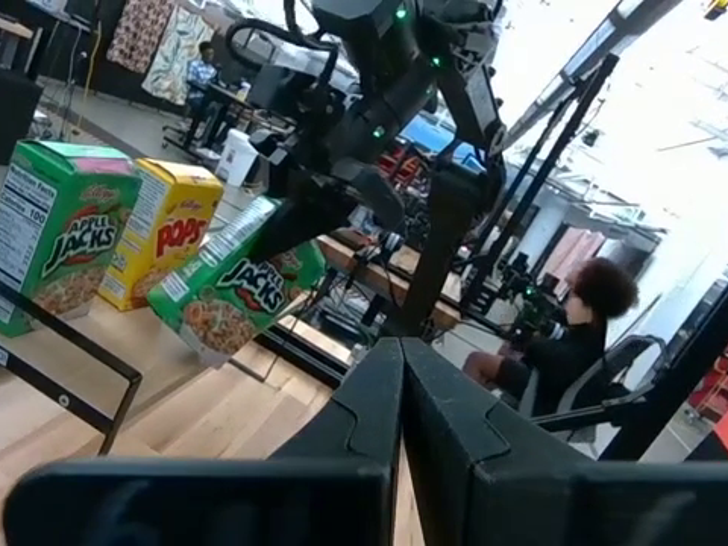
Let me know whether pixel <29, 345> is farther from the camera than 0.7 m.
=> no
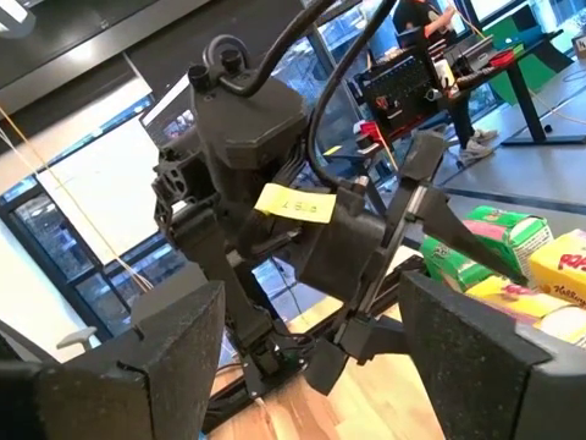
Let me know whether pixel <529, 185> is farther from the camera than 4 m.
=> no
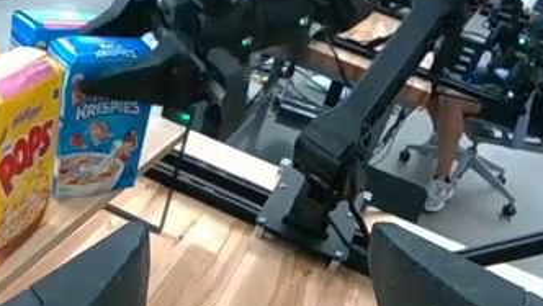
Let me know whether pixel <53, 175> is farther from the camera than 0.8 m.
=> no
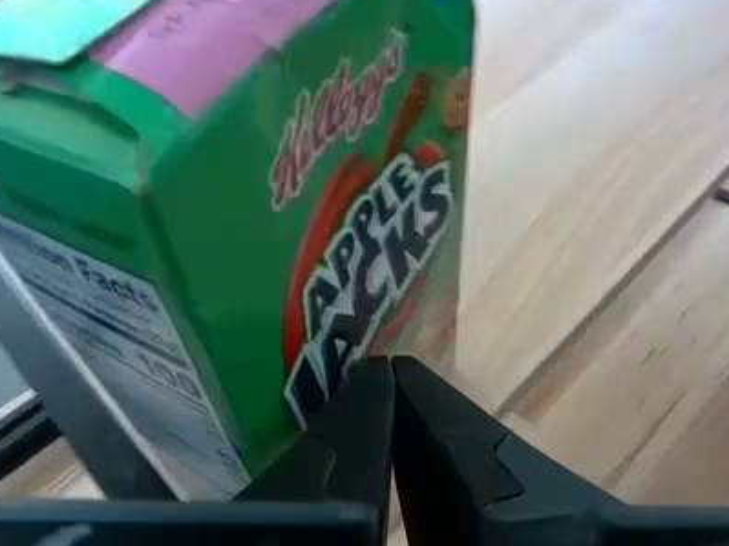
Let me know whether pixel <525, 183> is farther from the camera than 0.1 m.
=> yes
